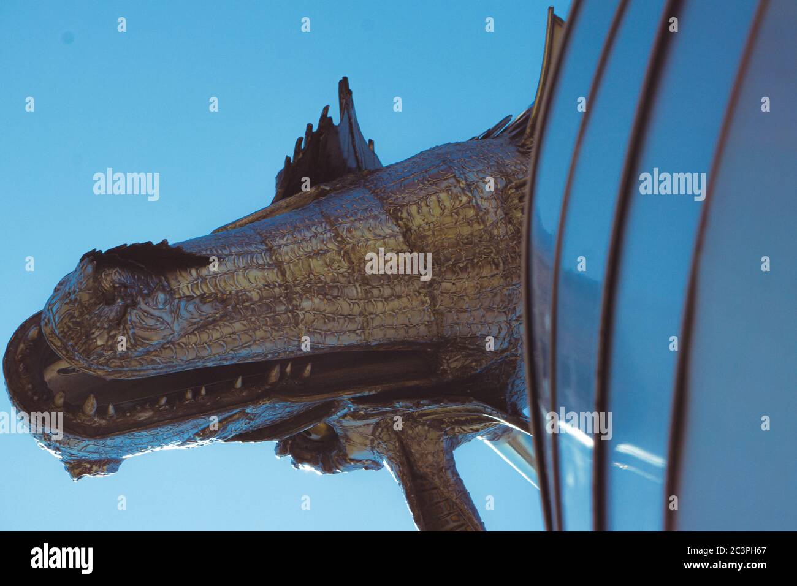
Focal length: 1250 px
the metal dragon statue at (306, 320) camera range: 348 centimetres
the metal dragon statue at (306, 320) width (real): 112 centimetres
